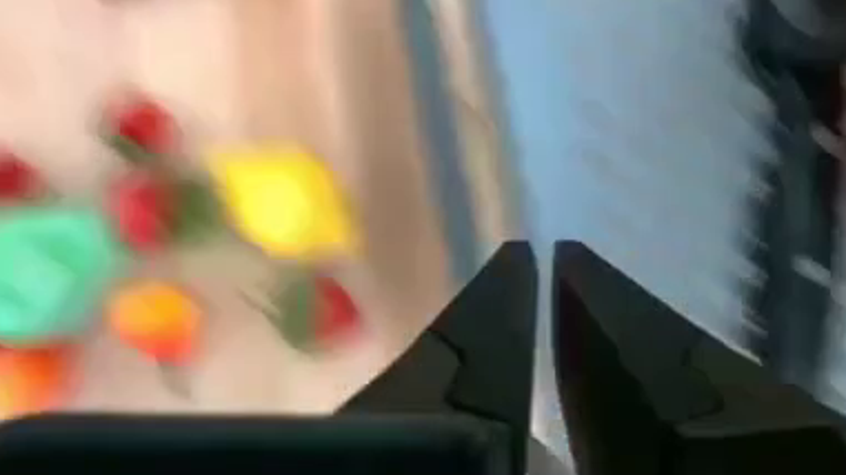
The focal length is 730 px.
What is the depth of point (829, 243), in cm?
20.1
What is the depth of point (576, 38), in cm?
20.5
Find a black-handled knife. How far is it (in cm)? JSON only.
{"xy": [802, 23], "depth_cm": 20.6}
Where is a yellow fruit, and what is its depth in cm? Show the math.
Position in the image: (285, 203)
Edges: (226, 208), (346, 203)
Span in pixels = √((346 - 226)² + (208 - 203)²) = 120 px
Real span ≈ 4.7 cm
Depth = focal length × real span / span in pixels = 730 × 4.7 / 120 = 28.6 cm
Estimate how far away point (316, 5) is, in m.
0.33
